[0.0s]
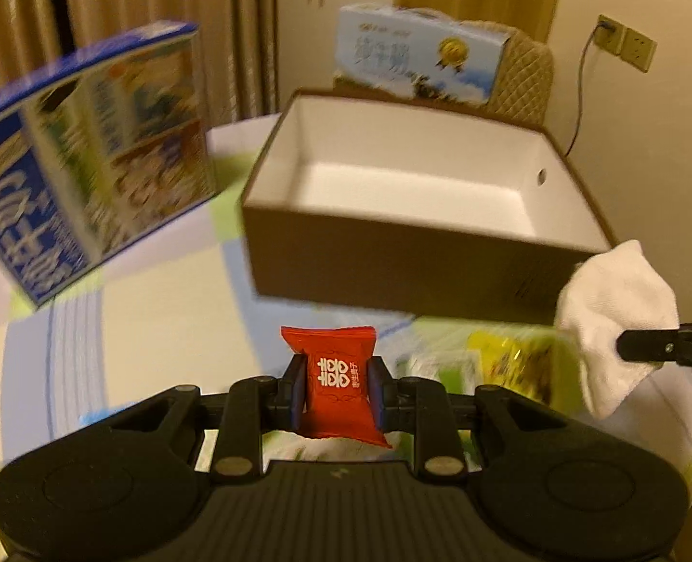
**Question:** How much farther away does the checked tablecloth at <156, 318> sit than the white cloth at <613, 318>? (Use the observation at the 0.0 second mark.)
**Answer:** About 0.145 metres

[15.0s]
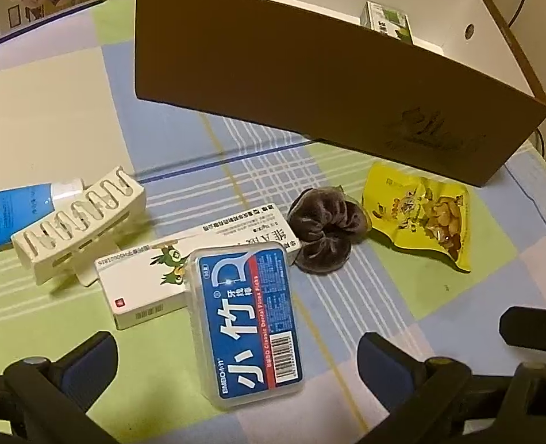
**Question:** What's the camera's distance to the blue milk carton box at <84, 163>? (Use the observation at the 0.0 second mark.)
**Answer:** About 0.268 metres

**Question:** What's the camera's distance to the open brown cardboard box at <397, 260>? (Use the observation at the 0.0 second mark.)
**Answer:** About 0.287 metres

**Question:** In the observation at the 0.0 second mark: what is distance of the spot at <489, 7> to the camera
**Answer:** About 0.588 metres

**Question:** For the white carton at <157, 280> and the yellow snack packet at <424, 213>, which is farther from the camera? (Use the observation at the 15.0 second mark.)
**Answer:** The yellow snack packet

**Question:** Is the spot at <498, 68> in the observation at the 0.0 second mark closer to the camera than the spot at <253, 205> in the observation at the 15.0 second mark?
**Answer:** No

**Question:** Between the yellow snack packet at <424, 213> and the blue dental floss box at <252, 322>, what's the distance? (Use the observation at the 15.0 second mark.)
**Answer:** About 0.185 metres

